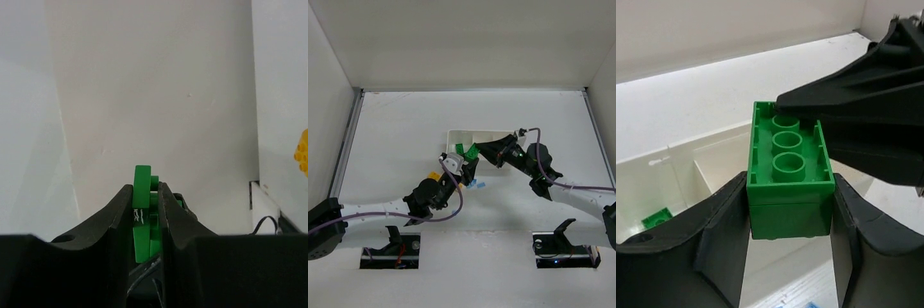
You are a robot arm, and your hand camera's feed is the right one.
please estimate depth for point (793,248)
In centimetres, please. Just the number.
36.5
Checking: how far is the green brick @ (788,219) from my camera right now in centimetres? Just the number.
12.6
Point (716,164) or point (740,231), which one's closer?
point (740,231)
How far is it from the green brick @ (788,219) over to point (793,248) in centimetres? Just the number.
25.4
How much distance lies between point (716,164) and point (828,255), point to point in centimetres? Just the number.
17.3
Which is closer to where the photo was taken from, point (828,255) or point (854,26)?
point (828,255)
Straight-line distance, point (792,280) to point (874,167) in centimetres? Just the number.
22.8
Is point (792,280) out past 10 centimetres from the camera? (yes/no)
yes
